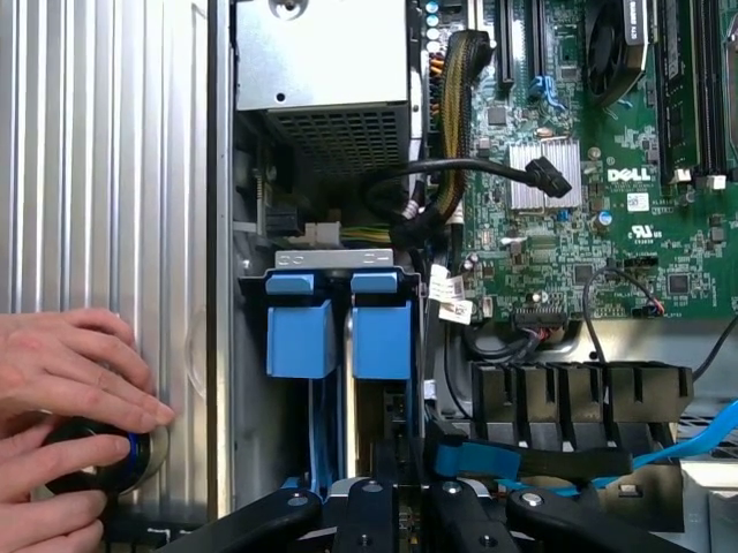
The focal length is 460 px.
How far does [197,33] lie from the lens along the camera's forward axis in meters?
0.36

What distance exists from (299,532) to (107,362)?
0.877 feet

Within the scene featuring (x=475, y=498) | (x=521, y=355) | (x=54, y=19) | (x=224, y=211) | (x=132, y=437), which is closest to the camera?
(x=475, y=498)

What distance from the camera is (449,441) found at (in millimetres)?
123

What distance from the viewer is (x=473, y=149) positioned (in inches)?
12.01

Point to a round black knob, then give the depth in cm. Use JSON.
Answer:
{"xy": [102, 460], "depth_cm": 28.3}

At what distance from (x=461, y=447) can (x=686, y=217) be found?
0.859 ft

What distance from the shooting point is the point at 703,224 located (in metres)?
0.29

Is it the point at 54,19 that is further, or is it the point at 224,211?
the point at 54,19

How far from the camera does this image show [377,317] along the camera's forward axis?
167 millimetres

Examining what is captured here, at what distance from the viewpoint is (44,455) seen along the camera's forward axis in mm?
265

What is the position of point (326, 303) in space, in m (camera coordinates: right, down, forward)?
(-0.016, 0.008, 0.175)

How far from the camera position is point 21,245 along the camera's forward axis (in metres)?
0.36

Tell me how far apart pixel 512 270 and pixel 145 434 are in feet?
0.92

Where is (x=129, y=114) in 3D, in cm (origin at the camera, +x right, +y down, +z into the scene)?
(-19.0, -13.4, 35.9)

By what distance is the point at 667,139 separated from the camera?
289 mm

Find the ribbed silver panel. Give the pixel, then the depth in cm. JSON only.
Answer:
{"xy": [105, 151], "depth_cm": 35.9}

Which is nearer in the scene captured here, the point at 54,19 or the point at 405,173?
the point at 405,173
